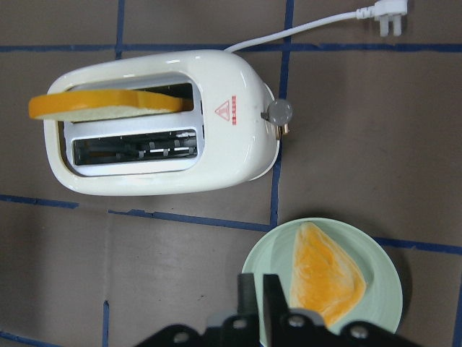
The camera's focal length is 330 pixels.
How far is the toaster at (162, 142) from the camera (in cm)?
30.6
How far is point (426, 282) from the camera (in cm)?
41.3
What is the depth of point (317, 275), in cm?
39.4
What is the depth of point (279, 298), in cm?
13.2
